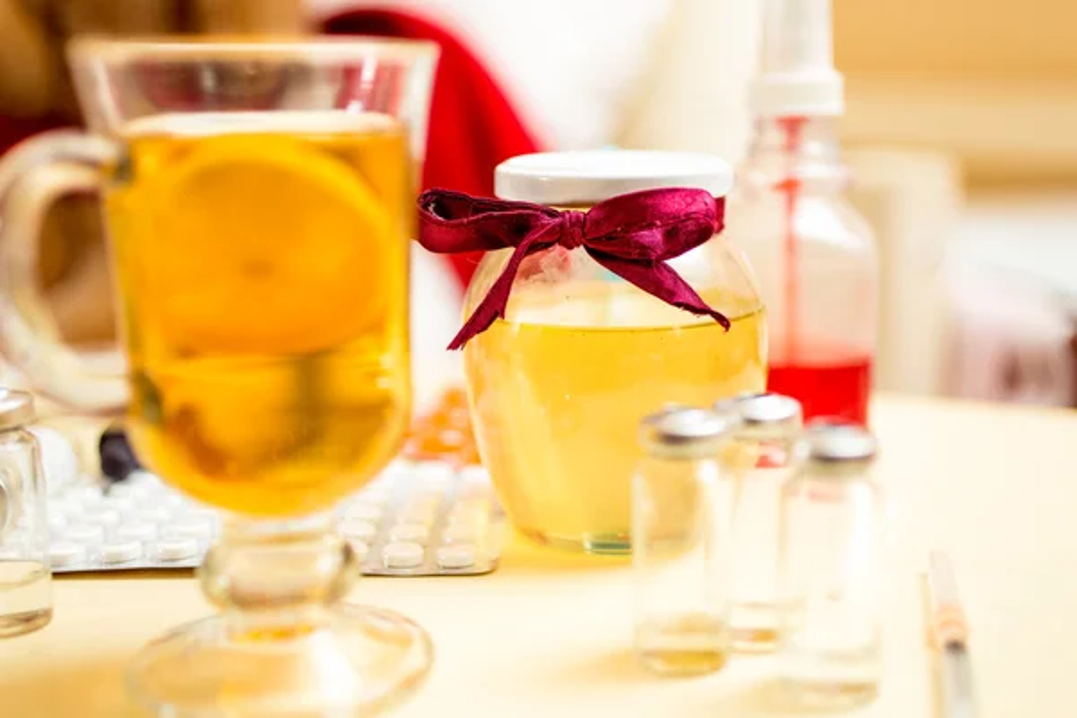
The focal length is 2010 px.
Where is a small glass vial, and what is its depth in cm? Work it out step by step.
Position in the image: (831, 571)
Endpoints: (828, 708), (835, 428)
Span in the image = √((835 − 828)² + (708 − 428)²) = 280 px
Actual span ≈ 6.2 cm
Depth = focal length × actual span / span in the image = 2010 × 6.2 / 280 = 44.5 cm
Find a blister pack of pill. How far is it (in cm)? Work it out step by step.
Position in the image: (368, 521)
Endpoints: (49, 525), (501, 521)
Span in the image = √((501 − 49)² + (525 − 521)²) = 452 px
Actual span ≈ 12.2 cm
Depth = focal length × actual span / span in the image = 2010 × 12.2 / 452 = 54.3 cm
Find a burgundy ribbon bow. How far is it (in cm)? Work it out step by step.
Position in the image: (598, 232)
Endpoints: (419, 239), (717, 232)
Span in the image = √((717 − 419)² + (239 − 232)²) = 298 px
Actual span ≈ 7.4 cm
Depth = focal length × actual span / span in the image = 2010 × 7.4 / 298 = 49.9 cm
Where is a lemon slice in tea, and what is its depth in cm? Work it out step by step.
Position in the image: (268, 232)
Endpoints: (153, 232), (401, 232)
Span in the image = 401 − 153 = 248 px
Actual span ≈ 5.4 cm
Depth = focal length × actual span / span in the image = 2010 × 5.4 / 248 = 43.8 cm
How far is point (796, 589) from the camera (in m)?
0.447
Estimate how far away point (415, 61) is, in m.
0.453
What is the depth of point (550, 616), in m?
0.497
